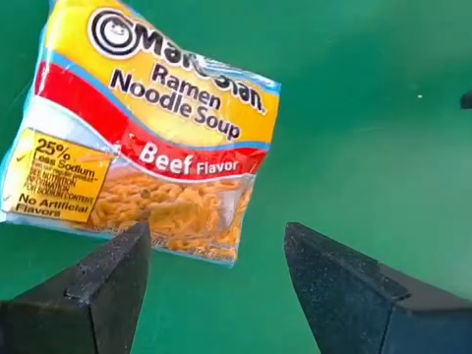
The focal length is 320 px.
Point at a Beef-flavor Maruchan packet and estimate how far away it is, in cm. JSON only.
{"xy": [138, 147], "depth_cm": 14.4}
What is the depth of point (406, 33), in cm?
26.2
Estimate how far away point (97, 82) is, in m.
0.134
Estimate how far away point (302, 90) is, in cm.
22.5
